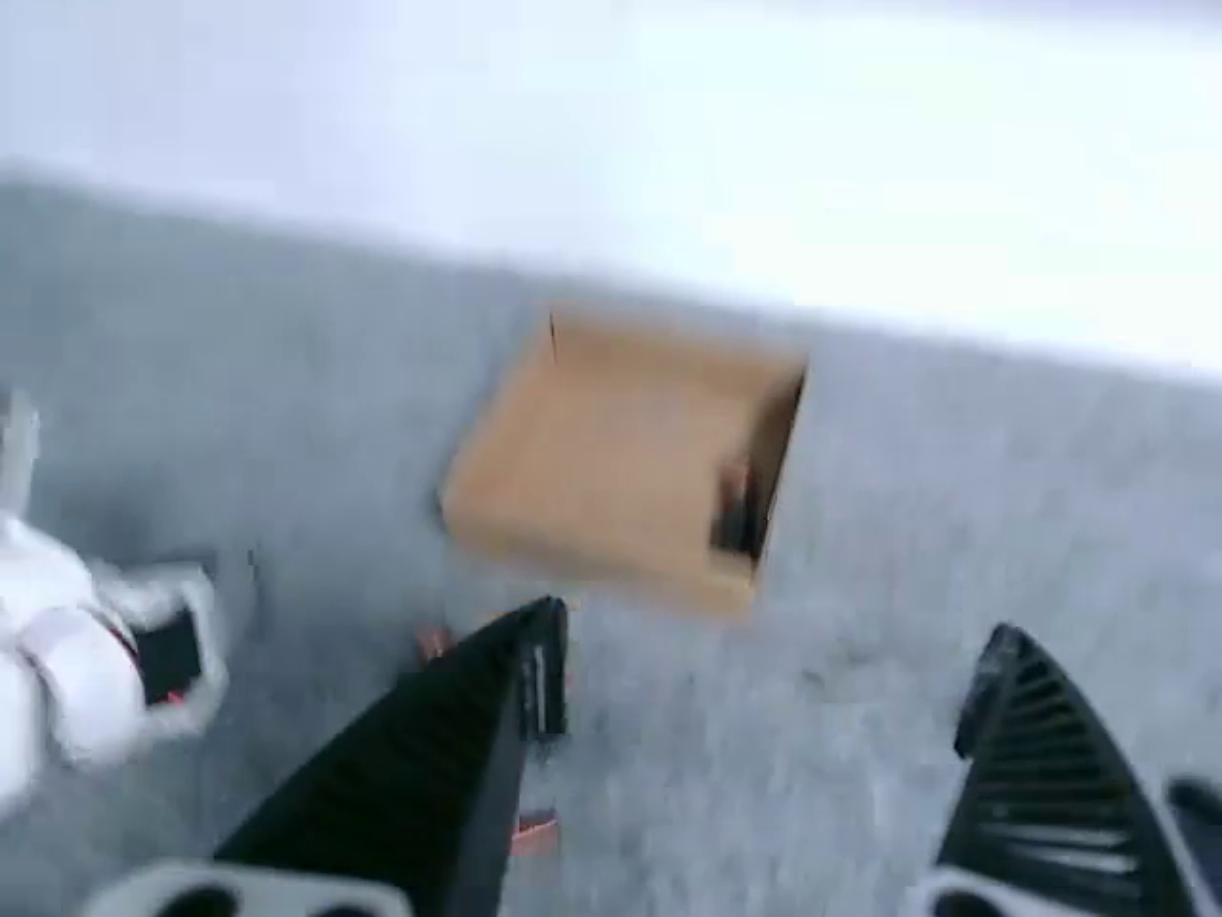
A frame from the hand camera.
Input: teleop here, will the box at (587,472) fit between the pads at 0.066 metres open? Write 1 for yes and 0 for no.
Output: 0
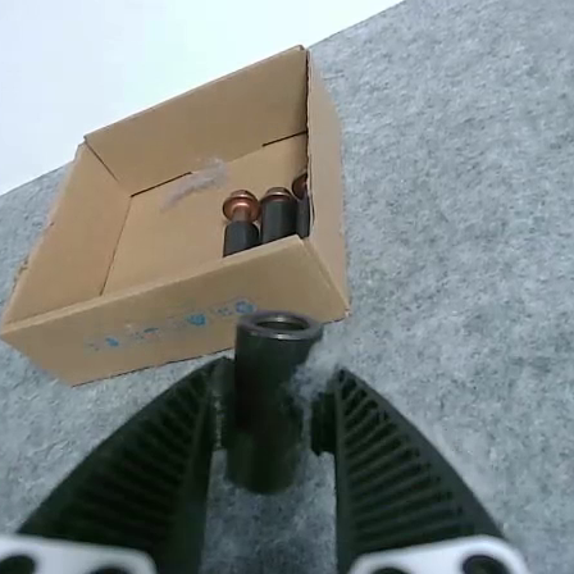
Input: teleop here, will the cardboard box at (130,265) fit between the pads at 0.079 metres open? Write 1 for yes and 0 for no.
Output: 0
